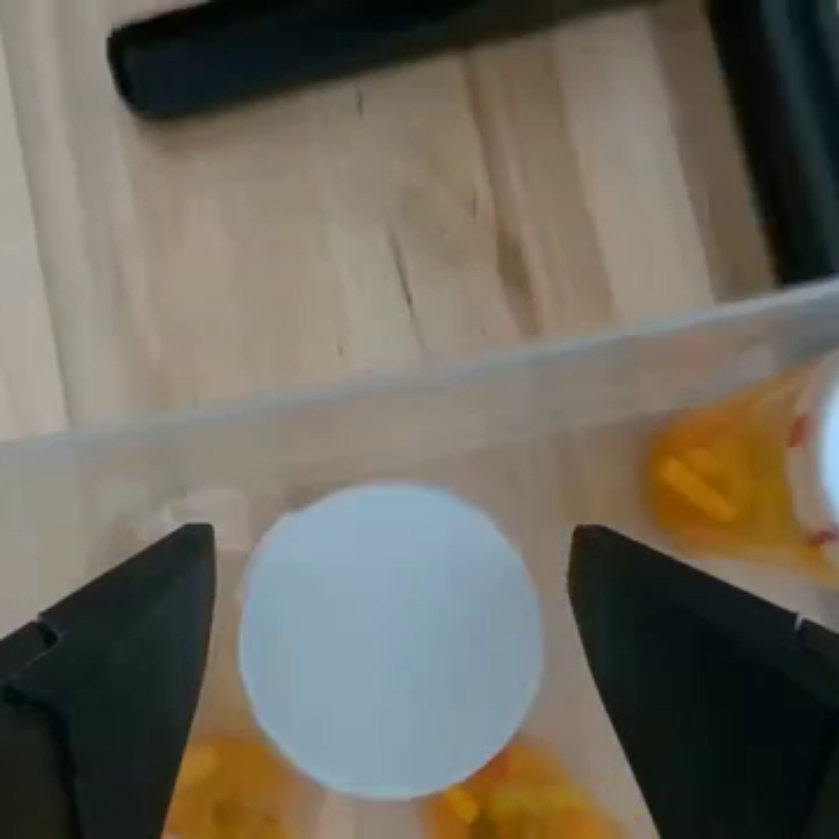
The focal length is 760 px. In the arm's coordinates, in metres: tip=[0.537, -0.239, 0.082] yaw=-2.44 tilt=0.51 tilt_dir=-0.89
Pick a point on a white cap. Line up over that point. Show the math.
White cap: pixel (390, 637)
Spot straight below the gripper: (407, 553)
Error right in the picture ≈ -0.003 m
Error up in the picture ≈ -0.012 m
Picture right, in the arm's axes = (cos(yaw), sin(yaw)) = (cos(-2.44), sin(-2.44)) = (-0.764, -0.645)
Picture up, in the arm's axes = (-sin(yaw), cos(yaw)) = (0.645, -0.764)
Move = error right × picture right + error up × picture up = -0.003 × (-0.764, -0.645) + (-0.012) × (0.645, -0.764) = (-0.005, 0.011) m
New position = tip + move = (0.537, -0.239) + (-0.005, 0.011) = (0.532, -0.228) m
Length of the move = √((-0.005)² + 0.011²) = 0.012 m
Already lined up (within 0.02 m)? 0.012 < 0.02, so yes
